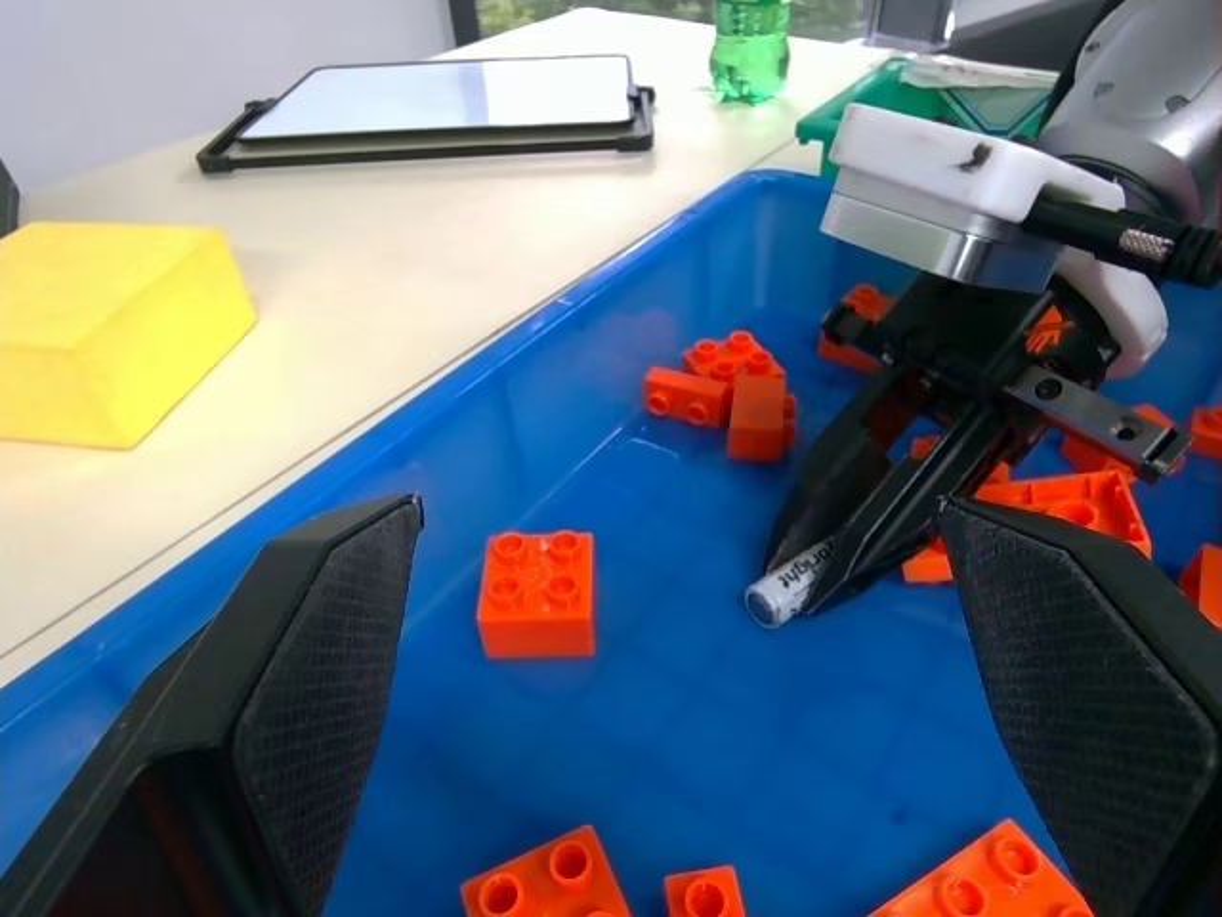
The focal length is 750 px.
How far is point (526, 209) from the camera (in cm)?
44.5
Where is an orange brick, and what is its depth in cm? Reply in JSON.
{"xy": [537, 593], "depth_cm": 20.5}
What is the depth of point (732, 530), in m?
0.242
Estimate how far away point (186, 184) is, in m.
0.498
